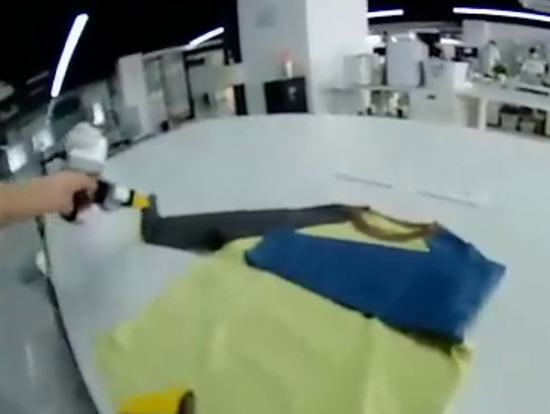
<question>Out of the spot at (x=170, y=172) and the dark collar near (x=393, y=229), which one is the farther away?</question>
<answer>The spot at (x=170, y=172) is further.</answer>
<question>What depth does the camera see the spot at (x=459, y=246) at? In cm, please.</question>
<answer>The camera is 35.3 centimetres from the spot at (x=459, y=246).</answer>
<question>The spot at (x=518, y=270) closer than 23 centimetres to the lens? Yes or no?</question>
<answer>no</answer>
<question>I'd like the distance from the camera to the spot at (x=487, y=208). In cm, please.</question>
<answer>Approximately 43.8 centimetres.</answer>
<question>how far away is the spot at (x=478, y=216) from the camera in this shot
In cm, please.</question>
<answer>It's roughly 42.0 centimetres from the lens.</answer>
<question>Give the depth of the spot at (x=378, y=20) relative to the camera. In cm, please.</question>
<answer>I'd say 561.7 centimetres.</answer>
